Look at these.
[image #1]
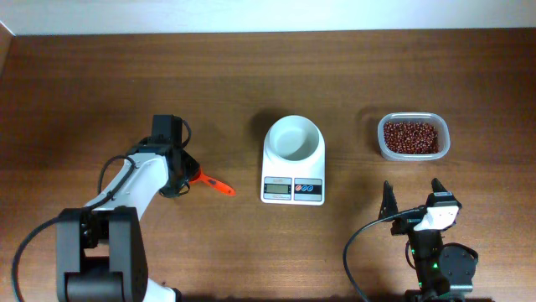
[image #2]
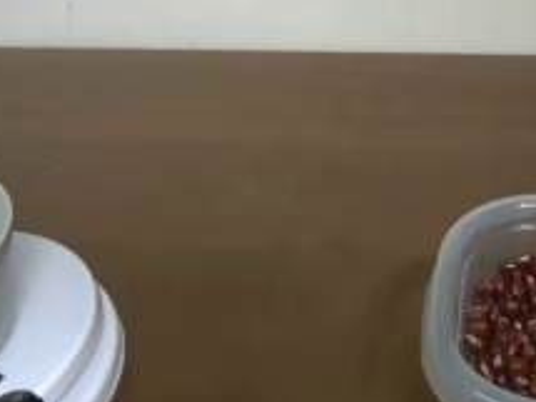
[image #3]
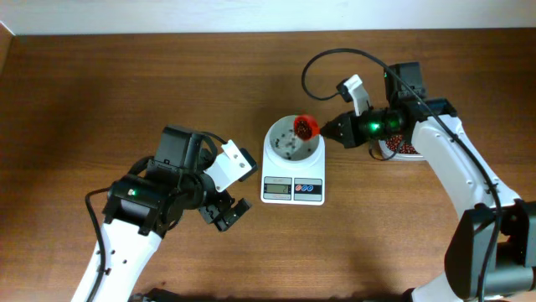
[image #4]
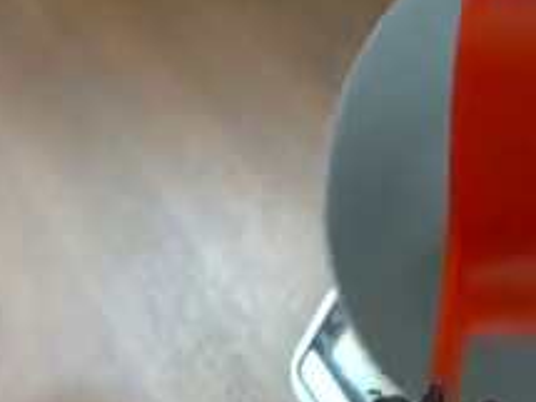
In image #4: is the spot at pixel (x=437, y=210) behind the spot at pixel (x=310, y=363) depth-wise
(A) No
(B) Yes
(A)
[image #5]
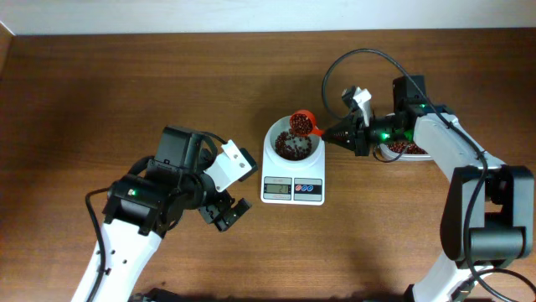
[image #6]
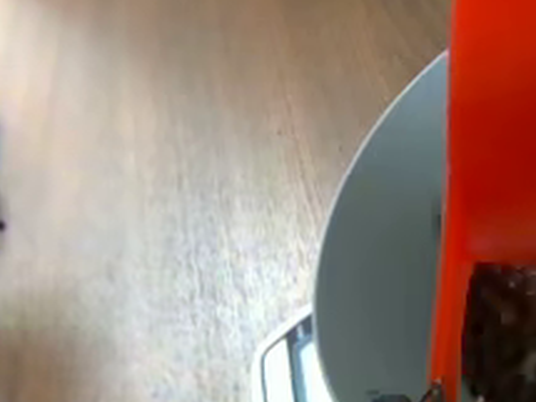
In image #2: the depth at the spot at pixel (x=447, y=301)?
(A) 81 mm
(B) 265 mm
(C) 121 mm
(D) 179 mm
(B)
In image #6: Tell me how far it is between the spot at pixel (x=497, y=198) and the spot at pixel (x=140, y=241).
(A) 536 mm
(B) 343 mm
(B)
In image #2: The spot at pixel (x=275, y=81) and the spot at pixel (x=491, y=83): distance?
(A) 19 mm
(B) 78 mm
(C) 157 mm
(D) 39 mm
(C)
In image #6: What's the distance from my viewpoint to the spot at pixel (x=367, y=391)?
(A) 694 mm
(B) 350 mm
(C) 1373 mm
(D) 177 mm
(D)
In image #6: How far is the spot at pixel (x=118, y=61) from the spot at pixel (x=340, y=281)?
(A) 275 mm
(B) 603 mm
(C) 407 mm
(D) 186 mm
(C)
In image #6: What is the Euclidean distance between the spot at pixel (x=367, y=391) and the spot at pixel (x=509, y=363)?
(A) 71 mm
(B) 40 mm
(B)
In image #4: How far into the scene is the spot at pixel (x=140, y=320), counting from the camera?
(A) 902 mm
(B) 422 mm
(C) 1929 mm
(B)
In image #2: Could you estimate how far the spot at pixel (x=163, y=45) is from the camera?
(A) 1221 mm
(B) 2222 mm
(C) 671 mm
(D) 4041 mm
(C)
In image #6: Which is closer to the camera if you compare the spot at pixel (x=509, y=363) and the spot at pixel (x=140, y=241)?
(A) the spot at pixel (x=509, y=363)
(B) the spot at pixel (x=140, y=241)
(A)
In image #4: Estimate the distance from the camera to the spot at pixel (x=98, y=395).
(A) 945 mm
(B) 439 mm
(B)
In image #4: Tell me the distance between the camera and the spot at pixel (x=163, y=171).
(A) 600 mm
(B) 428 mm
(B)
